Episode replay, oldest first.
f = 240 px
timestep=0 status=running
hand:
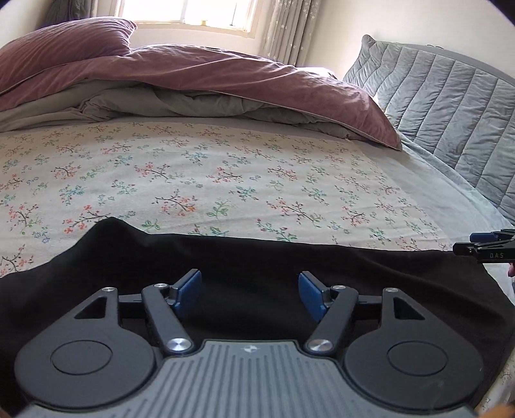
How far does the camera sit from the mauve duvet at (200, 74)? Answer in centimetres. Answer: about 55.6 cm
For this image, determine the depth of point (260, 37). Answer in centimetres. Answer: about 193.4 cm
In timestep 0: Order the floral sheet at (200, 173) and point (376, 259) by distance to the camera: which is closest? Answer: point (376, 259)
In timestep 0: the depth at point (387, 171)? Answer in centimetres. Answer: about 62.7 cm
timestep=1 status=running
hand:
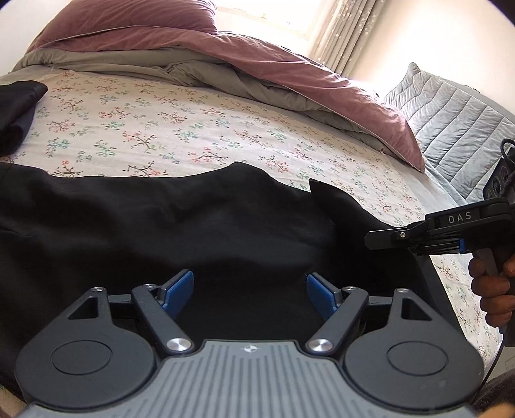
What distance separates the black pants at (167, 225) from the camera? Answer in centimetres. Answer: about 20.8 cm
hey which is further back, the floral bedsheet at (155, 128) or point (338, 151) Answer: point (338, 151)
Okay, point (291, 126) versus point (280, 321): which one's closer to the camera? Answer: point (280, 321)
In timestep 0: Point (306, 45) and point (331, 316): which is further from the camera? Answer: point (306, 45)
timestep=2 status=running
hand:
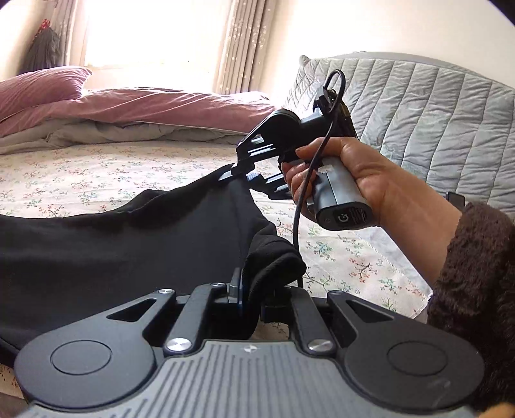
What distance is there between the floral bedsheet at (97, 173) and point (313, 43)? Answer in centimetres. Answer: about 193.4 cm
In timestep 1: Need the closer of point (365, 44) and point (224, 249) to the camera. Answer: point (224, 249)
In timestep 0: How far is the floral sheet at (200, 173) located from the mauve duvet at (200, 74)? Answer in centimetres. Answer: about 36.0 cm
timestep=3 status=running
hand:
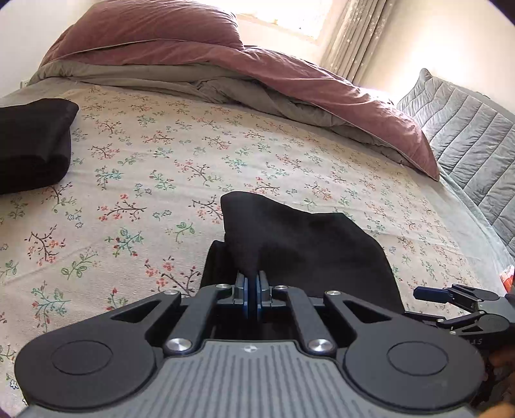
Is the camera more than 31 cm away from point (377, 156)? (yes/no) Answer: yes
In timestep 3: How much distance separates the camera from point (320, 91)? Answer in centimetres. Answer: about 67.6 cm
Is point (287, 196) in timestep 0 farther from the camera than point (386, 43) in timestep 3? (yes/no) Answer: no
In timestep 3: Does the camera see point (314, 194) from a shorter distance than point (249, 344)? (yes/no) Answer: no
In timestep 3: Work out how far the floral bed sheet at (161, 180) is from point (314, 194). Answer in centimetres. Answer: about 25.6 cm
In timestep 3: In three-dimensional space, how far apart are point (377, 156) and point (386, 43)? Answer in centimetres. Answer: about 215.9 cm
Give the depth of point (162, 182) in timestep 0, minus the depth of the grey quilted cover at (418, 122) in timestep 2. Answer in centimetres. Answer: -40.5 cm
